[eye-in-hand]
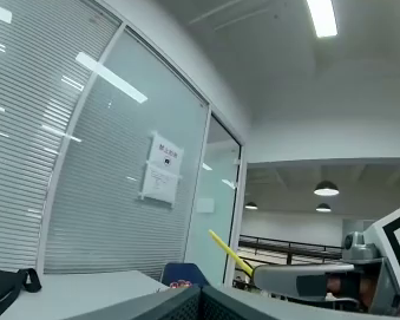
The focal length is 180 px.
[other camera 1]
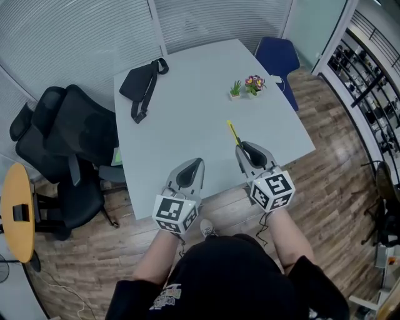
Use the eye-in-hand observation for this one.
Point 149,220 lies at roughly 3.7 feet from the camera.
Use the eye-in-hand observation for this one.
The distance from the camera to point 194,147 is 5.3 feet.
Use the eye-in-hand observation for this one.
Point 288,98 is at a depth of 8.5 feet.
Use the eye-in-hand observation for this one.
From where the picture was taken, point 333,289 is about 0.4 feet away.
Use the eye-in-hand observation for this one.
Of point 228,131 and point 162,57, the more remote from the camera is point 228,131.
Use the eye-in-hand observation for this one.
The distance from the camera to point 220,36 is 7.1 feet.
